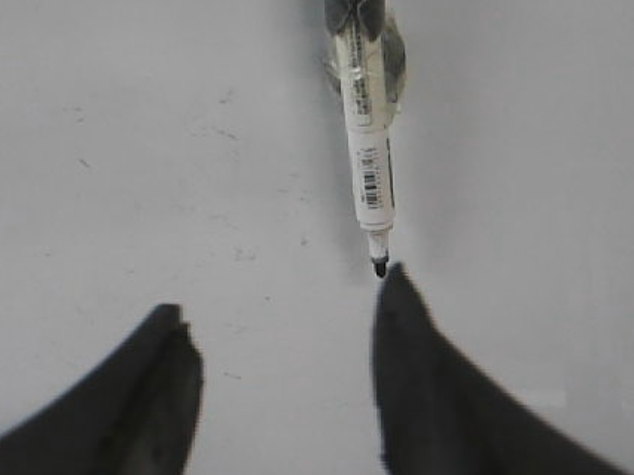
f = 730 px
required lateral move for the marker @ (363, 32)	right
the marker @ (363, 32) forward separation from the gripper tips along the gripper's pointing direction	14.6 cm
